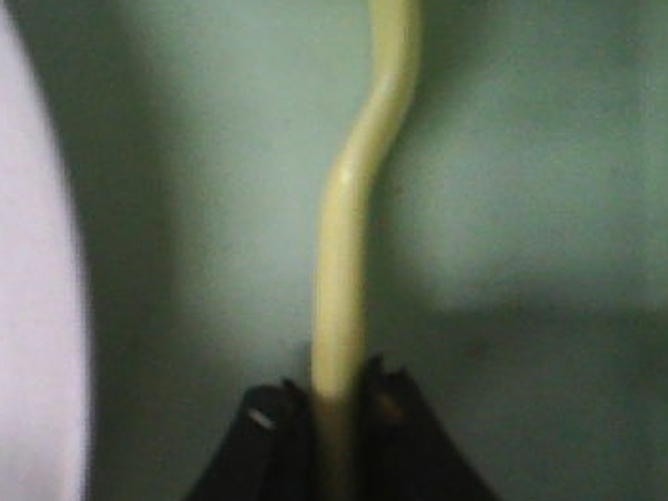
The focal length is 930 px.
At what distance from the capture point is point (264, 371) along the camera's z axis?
0.13m

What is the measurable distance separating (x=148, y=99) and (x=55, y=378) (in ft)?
0.14

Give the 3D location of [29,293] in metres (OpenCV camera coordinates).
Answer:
(-0.039, 0.005, 0.119)

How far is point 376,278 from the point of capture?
0.13m

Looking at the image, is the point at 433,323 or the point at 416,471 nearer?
the point at 416,471

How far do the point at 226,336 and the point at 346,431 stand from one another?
3.3 cm

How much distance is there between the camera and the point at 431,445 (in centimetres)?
9.7

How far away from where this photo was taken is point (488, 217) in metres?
0.13

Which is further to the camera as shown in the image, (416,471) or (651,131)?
(651,131)

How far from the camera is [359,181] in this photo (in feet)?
0.42

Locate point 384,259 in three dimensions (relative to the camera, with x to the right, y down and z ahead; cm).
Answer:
(0.7, 0.1, 13.3)

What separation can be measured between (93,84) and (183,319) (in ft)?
0.12

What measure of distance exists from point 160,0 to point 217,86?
0.60 inches

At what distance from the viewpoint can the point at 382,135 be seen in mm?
129

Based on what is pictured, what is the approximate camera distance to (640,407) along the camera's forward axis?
130mm

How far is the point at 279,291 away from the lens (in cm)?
13.4

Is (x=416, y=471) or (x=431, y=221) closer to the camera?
(x=416, y=471)

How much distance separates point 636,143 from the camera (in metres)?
0.13

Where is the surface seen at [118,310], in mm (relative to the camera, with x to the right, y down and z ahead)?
(-31, 9, 136)

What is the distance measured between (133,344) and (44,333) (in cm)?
2.0

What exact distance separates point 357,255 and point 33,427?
0.05 meters
